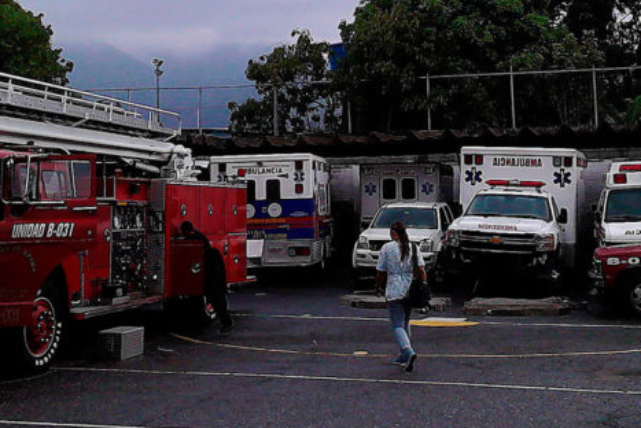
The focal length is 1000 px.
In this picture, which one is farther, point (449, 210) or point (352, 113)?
point (352, 113)

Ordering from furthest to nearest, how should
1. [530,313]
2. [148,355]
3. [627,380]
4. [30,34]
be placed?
[30,34] > [530,313] > [148,355] > [627,380]

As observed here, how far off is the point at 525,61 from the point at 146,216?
2430cm

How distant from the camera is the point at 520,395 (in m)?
10.1

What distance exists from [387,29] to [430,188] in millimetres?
11856

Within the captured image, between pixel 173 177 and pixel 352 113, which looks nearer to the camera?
pixel 173 177

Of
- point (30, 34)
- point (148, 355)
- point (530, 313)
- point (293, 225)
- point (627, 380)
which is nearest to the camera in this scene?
point (627, 380)

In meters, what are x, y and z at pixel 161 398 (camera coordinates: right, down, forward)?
(-1.61, 1.86, 10.07)

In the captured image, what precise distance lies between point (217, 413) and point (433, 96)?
26.7 metres

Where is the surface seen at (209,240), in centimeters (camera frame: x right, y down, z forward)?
(-179, 43, 1609)

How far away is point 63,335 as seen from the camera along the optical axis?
41.1 ft

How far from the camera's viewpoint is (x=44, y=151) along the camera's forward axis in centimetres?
1268

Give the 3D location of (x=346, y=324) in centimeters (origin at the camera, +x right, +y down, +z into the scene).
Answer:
(42, 180, 1624)

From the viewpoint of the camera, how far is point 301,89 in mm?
36104

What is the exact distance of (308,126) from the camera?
36.5 meters

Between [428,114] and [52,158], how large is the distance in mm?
23162

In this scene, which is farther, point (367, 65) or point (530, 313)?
point (367, 65)

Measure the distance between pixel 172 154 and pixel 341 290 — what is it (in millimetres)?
6546

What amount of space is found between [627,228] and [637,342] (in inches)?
219

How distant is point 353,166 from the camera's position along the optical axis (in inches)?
1150

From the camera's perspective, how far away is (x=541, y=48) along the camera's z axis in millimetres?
36984

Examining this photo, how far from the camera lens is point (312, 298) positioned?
20694 mm

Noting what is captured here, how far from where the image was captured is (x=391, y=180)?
2612 cm
